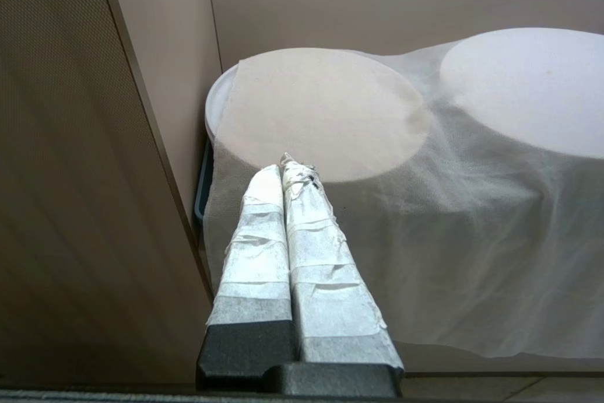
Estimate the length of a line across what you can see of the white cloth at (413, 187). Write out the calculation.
Real span ≈ 38.9 cm
Endpoints: (413, 51), (413, 343)
Span in pixels = 343 - 51 = 292 px
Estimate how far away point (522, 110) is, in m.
0.371
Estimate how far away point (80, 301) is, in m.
0.452
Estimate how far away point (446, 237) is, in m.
0.360
